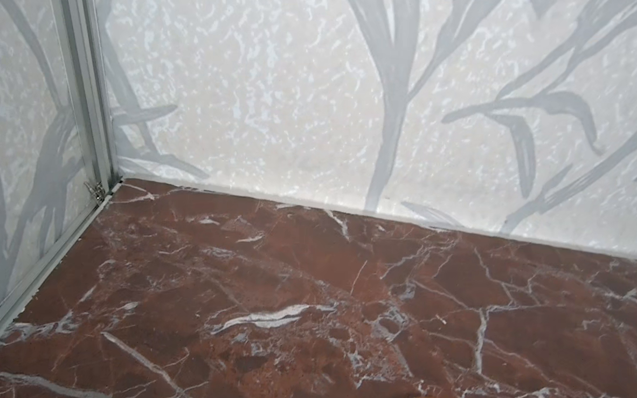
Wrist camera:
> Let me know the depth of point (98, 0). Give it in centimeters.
approximately 41.2 cm
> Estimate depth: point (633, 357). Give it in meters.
approximately 0.397 m
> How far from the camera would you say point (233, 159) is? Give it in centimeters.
approximately 51.2 cm
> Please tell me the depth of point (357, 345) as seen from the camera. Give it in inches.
approximately 13.2 in
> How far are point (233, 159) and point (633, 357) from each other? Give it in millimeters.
approximately 498 mm
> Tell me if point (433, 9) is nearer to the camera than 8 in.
no
